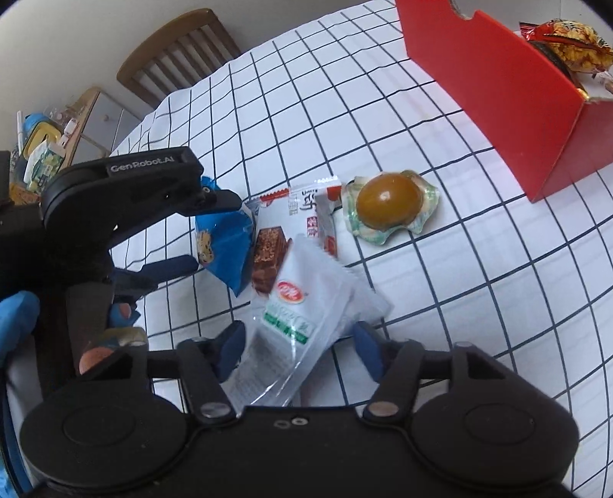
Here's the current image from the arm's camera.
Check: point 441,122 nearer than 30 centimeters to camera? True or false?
True

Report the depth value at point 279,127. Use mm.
Depth: 270 millimeters.

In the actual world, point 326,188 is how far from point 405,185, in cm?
Approximately 5.8 centimeters.

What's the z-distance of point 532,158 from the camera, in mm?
The camera is 131 millimeters from point 532,158.

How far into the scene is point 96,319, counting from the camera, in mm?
The depth is 116 millimeters.

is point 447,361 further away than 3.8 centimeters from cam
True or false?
True

